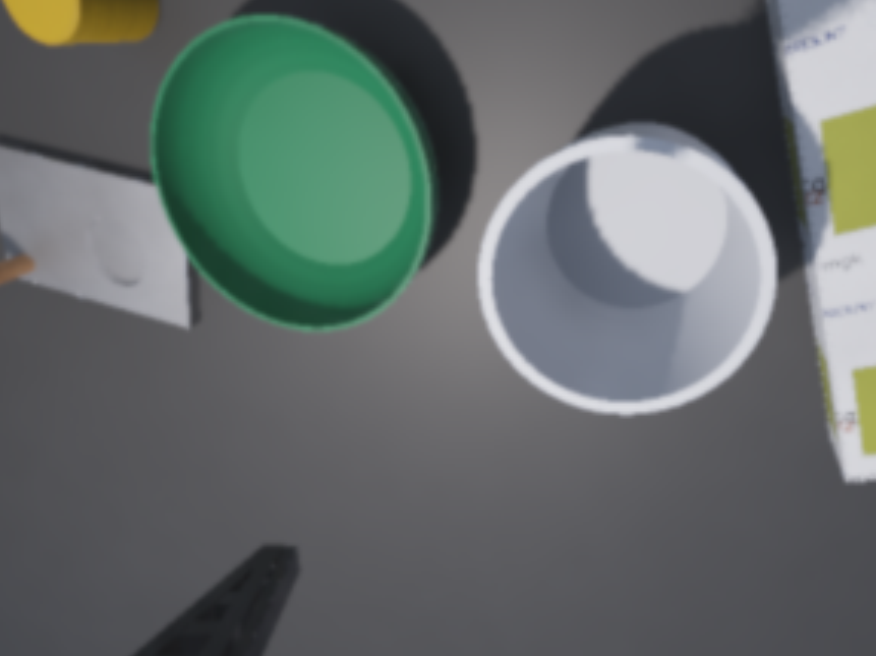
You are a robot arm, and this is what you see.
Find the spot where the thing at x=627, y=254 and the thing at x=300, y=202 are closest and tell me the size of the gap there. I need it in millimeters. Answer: 28 mm
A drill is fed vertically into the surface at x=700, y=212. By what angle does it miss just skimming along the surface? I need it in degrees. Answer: 90 deg
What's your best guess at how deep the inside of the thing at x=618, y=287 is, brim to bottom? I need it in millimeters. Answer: 65 mm
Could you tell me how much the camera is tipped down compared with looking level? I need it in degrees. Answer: 60 deg
